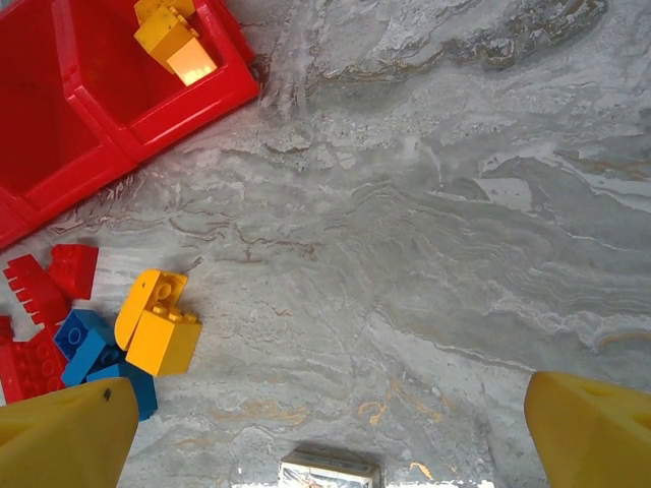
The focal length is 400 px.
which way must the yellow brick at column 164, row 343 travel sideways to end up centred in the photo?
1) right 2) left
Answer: 1
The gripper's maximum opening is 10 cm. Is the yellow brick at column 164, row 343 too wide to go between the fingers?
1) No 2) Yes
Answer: 1
